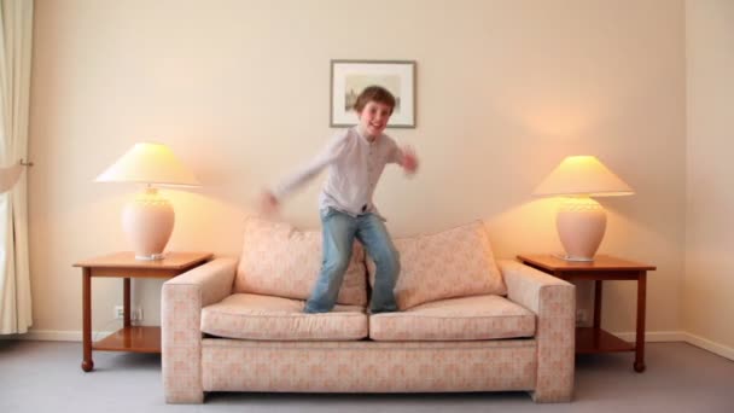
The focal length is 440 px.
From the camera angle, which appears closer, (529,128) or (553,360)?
(553,360)

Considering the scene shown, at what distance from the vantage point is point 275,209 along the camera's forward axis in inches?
87.3

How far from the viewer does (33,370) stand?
7.76 ft

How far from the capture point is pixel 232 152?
2885 millimetres

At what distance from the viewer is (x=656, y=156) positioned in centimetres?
296

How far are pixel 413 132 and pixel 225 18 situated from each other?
1.42 meters

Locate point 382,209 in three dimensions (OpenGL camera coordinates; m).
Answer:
(0.10, -0.02, -2.89)

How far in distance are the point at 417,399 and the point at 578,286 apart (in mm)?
1499

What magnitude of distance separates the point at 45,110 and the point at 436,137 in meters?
2.53

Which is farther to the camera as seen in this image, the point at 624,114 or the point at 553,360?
the point at 624,114

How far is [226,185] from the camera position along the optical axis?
9.49ft

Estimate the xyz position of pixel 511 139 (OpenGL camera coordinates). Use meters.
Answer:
(0.95, 0.44, -2.93)

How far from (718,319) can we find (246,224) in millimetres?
2973

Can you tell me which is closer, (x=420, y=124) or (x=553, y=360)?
(x=553, y=360)

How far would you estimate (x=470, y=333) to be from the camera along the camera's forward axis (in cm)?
201

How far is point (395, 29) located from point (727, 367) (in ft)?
9.22

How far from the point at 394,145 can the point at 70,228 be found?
7.12 ft

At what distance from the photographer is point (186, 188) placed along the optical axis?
9.50 feet

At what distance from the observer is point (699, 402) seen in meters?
2.05

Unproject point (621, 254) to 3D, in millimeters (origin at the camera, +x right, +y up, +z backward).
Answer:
(1707, -320, -2973)

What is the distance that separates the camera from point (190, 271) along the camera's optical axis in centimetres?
227
